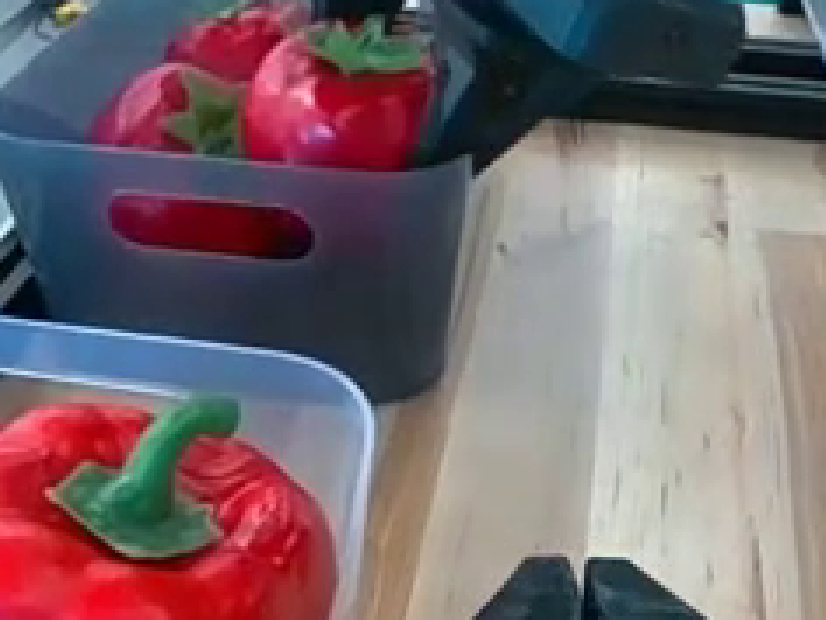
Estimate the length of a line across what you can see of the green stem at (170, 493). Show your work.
Physical size ≈ 2.1 cm
Opposite edges: (137, 441), (204, 548)
Size in pixels = √((204 − 137)² + (548 − 441)²) = 126 px
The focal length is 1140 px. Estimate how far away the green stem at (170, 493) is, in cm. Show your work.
Distance = focal length × physical size / size in pixels = 1140 × 2.1 / 126 = 19.0 cm
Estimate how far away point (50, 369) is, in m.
0.232
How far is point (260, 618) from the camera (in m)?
0.183
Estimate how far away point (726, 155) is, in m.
0.493
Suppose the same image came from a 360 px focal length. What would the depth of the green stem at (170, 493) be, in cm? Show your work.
Distance = focal length × physical size / size in pixels = 360 × 2.1 / 126 = 6.0 cm
